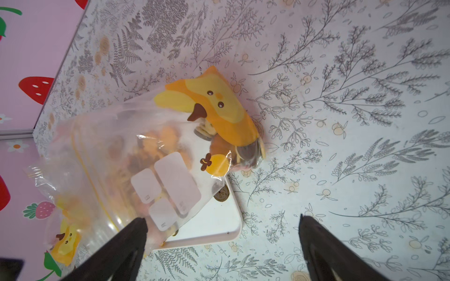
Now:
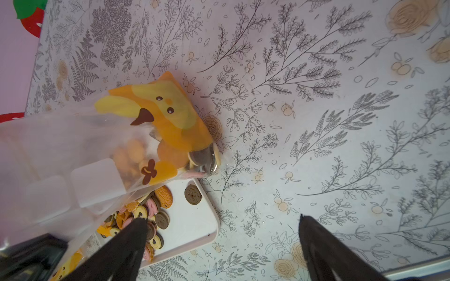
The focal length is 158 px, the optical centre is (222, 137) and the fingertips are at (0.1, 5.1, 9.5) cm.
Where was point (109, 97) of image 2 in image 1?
[166, 92]
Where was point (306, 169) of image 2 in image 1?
[347, 190]
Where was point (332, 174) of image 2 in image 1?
[373, 200]
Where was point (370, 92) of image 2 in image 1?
[433, 129]
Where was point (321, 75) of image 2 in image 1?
[383, 103]
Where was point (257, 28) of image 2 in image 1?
[322, 44]
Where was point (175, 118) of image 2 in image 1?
[226, 112]
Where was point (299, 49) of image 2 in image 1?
[364, 72]
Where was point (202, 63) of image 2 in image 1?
[255, 66]
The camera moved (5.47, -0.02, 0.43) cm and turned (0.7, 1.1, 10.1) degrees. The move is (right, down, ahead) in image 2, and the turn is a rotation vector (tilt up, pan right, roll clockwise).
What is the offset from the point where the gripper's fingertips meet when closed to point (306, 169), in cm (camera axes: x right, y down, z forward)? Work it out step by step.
Match in image 1: (347, 190)
Lens distortion: small
Without the rotation = (347, 190) rotated by (-0.7, -1.1, -10.1) degrees = (350, 169)
Parallax in x = 350 - 306 = 44 px
Pixels from centre = 350 - 222 = 128 px
Depth = (focal length * move right - pixels from centre * move ahead) / parallax = (158 * 5.47 - 128 * 0.43) / 44 = (864.26 - 55.04) / 44 = 809.22 / 44 = 18.4 cm
Right of the camera: about 9.9 cm
Down from the camera: about 3.4 cm
From the fingertips = (right, down, depth) - fingertips = (9.9, 3.4, 18.4) - (0.1, 5.1, 9.5) = (9.8, -1.7, 8.9) cm
Between the fingers? no
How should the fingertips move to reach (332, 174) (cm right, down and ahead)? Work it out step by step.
Match in image 1: (373, 200)
Lens distortion: small
Without the rotation = (373, 200) rotated by (-0.7, -1.1, -10.1) degrees = (377, 174)
Parallax in x = 377 - 332 = 45 px
Pixels from centre = 377 - 222 = 155 px
Depth = (focal length * move right - pixels from centre * move ahead) / parallax = (158 * 5.47 - 155 * 0.43) / 45 = (864.26 - 66.65) / 45 = 797.61 / 45 = 17.7 cm
Right of the camera: about 12.4 cm
Down from the camera: about 3.8 cm
From the fingertips = (right, down, depth) - fingertips = (12.4, 3.8, 17.7) - (0.1, 5.1, 9.5) = (12.3, -1.3, 8.2) cm
Between the fingers? no
